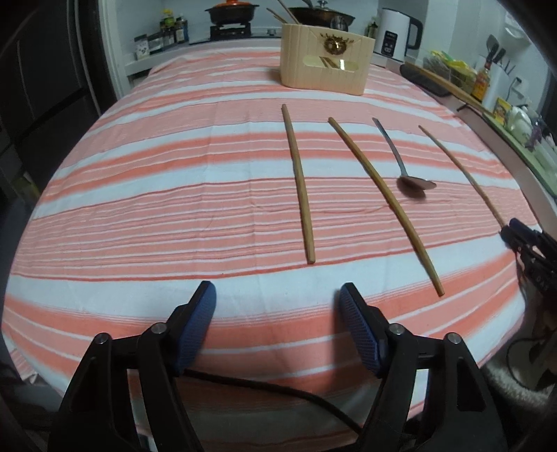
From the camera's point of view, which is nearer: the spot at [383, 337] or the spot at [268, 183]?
The spot at [383, 337].

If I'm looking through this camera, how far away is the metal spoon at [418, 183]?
0.164 meters.

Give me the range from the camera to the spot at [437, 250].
0.141 meters.

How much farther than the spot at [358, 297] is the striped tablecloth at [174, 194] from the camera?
0.068 meters.

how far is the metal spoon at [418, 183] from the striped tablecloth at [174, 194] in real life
0.218 meters.

